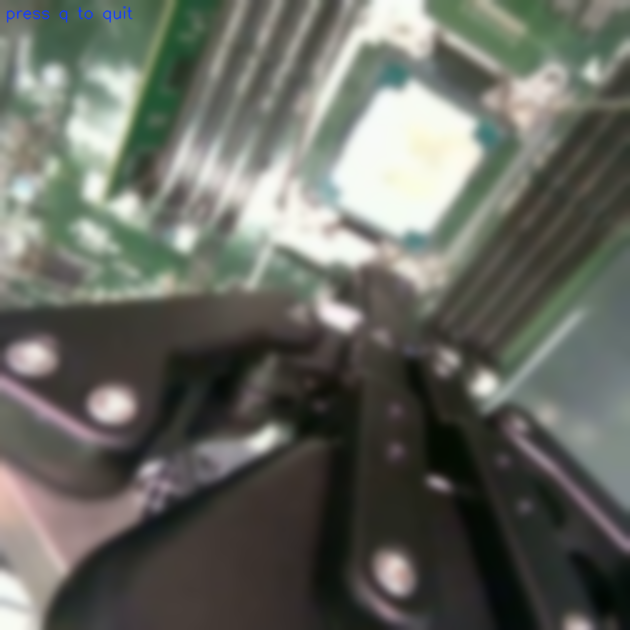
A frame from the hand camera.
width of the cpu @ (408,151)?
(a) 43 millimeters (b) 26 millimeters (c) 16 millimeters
(a)
